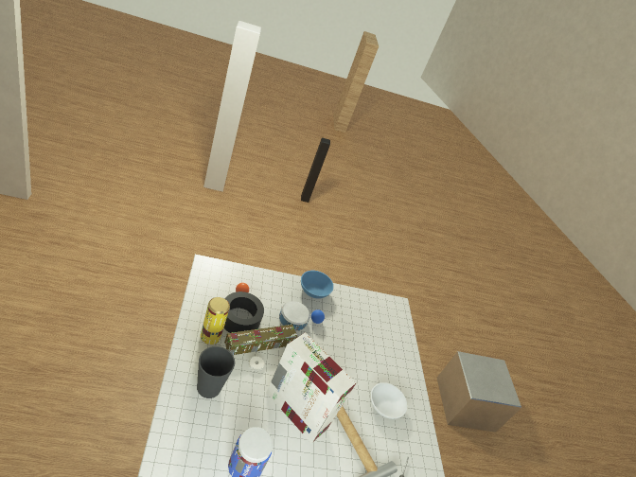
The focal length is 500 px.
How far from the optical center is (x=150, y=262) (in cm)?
260.1

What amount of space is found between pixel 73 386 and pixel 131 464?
0.403 m

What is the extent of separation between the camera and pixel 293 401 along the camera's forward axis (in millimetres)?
1175

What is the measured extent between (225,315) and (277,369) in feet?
0.613

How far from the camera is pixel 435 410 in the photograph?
2.466 meters

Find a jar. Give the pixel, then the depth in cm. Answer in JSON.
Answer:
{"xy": [250, 455], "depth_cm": 100.5}

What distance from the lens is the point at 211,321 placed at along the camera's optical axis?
4.048 ft

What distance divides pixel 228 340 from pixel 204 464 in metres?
0.303

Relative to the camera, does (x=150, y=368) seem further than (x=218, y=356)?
Yes

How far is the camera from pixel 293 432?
3.908 feet

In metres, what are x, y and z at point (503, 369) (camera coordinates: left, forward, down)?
(-0.914, 2.469, 0.643)

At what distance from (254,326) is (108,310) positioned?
126.3cm

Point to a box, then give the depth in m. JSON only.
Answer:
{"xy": [309, 386], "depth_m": 1.113}

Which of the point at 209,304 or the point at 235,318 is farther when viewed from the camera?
the point at 235,318

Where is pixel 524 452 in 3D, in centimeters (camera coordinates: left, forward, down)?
(-100.1, 244.2, 103.7)

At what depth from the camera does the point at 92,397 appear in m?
2.001

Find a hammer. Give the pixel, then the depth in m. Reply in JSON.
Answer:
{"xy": [364, 456], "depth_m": 1.175}

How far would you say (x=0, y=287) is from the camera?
2.231 metres

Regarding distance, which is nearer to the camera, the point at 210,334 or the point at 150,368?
the point at 210,334

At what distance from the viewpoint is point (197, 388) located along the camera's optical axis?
3.900 ft
